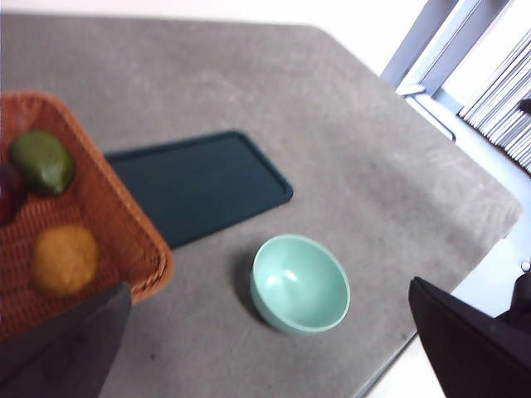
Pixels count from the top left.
### Which of the image's two halves, left or right, should you print if you want the green fruit at pixel (46, 166) out of the print?
Right.

### A hand reaching in from which edge of the photo is less likely to knock the brown wicker basket at pixel (96, 201), right or left?
Right.

